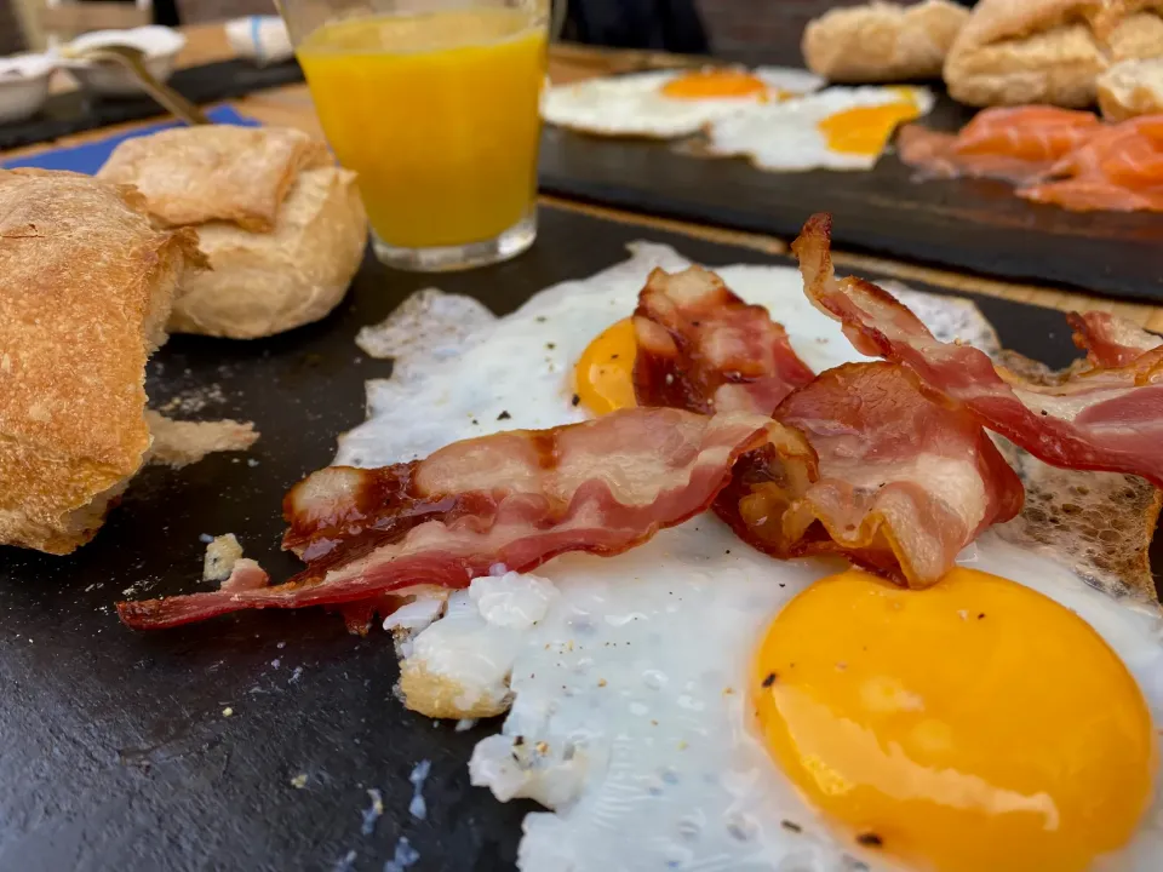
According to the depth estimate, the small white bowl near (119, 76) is 26.3 in from the camera.
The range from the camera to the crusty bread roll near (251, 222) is 16.2 in.
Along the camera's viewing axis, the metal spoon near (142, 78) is 20.4 in out.
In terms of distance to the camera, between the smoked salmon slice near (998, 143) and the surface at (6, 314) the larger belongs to the smoked salmon slice near (998, 143).
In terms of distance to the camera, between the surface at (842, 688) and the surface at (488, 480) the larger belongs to the surface at (488, 480).
